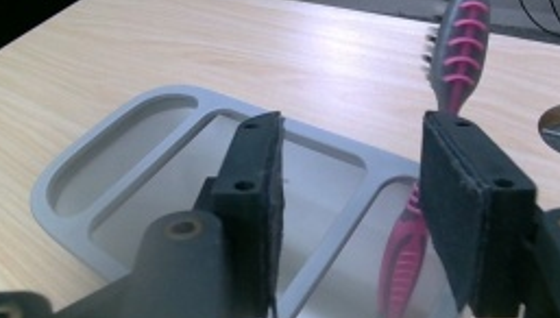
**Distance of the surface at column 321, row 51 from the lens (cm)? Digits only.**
39.7

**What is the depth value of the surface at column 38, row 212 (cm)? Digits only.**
16.9

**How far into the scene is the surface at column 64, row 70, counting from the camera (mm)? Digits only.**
464

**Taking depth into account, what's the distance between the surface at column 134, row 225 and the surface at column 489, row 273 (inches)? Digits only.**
5.3

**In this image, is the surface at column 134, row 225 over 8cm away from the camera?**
yes

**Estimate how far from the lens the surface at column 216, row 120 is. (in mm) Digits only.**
191

